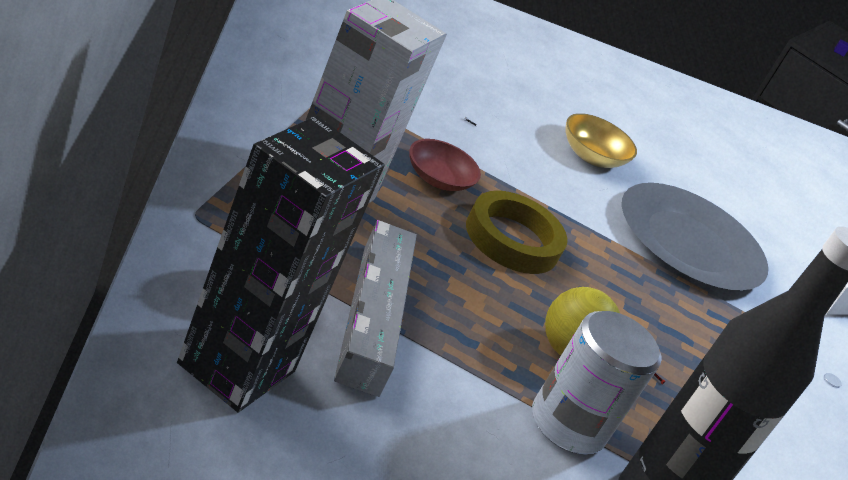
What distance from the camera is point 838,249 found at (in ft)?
2.758

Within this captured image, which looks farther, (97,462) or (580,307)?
(580,307)

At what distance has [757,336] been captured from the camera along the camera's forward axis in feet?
2.900

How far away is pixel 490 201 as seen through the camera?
1.243 m

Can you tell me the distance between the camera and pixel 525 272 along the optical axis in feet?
3.960

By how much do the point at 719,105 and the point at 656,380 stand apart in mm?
710

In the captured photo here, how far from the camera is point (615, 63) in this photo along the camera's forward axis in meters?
1.714

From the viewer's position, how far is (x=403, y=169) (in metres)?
1.275

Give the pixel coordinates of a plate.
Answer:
[695,236]

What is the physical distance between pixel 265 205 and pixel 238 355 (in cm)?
13.4

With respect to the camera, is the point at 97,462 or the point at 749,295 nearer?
the point at 97,462

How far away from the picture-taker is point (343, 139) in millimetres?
854

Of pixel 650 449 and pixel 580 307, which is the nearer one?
pixel 650 449

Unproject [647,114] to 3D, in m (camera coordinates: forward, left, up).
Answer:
(1.619, -0.308, 0.173)

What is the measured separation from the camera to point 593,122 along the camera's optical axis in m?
1.485

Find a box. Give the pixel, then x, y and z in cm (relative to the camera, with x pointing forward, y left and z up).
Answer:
(376, 76), at (106.9, 4.3, 14.9)

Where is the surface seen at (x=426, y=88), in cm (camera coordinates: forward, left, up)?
(143.9, -0.3, 18.6)

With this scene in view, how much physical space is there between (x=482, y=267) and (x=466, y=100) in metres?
0.334

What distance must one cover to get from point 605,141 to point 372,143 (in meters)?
0.477
